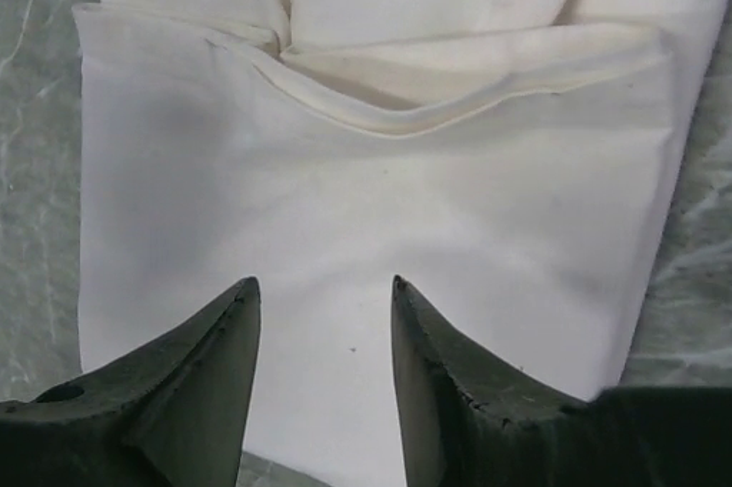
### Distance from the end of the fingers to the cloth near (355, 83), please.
About 86 mm.

